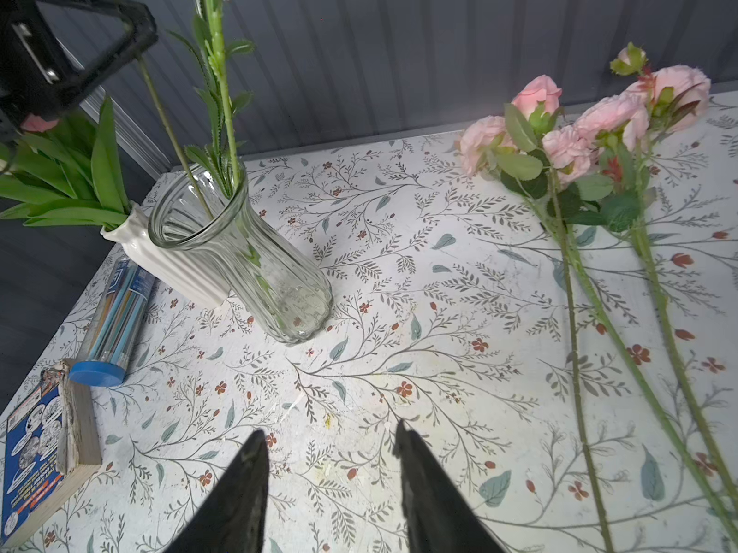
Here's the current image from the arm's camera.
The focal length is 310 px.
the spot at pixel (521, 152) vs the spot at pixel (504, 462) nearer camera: the spot at pixel (504, 462)
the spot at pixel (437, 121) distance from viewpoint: 21.0 inches
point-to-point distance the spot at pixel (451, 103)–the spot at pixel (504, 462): 18.2 inches
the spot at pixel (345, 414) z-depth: 13.5 inches
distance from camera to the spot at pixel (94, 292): 23.1 inches
